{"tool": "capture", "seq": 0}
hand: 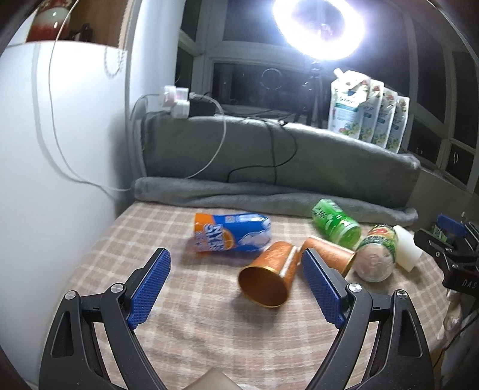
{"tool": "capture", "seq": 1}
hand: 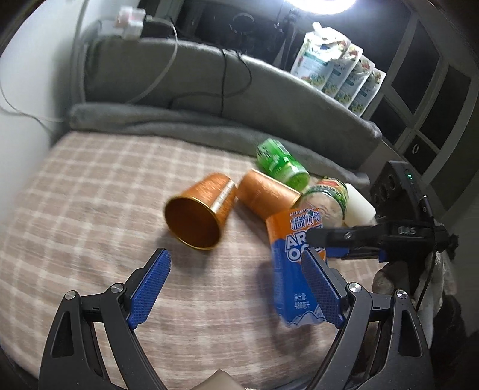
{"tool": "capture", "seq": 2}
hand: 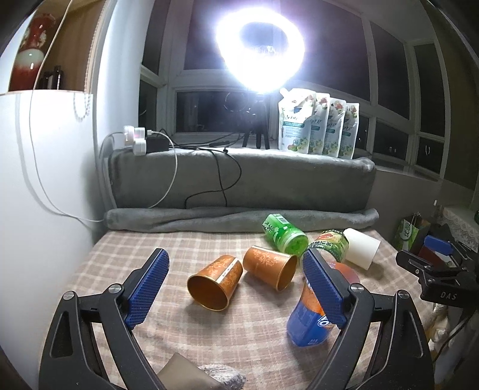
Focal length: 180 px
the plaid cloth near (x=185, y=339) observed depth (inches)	7.9
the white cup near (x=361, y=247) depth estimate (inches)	12.7
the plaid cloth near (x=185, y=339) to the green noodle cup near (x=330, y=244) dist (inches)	11.2
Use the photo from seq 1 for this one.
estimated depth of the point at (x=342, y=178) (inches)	18.0
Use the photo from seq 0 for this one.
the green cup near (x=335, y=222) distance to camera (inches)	12.9
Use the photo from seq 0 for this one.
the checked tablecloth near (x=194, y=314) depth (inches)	7.9
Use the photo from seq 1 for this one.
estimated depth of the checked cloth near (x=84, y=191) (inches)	7.8
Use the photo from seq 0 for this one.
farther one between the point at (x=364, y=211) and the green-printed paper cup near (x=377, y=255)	point at (x=364, y=211)
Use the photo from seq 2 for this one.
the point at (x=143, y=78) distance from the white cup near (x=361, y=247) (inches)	42.8
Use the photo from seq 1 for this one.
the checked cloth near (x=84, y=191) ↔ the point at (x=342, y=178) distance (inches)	22.9
